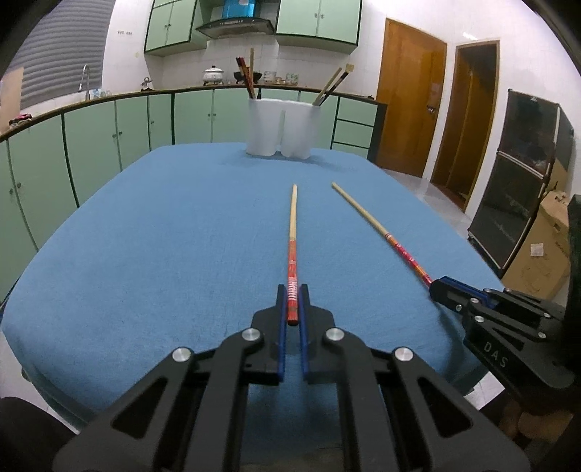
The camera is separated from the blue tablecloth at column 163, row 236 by 195 millimetres.
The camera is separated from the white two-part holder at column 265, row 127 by 414 millimetres.
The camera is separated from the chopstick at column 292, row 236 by 204 millimetres.
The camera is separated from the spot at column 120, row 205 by 235 millimetres.
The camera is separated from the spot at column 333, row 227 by 241 millimetres.
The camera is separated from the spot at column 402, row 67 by 1822 millimetres.
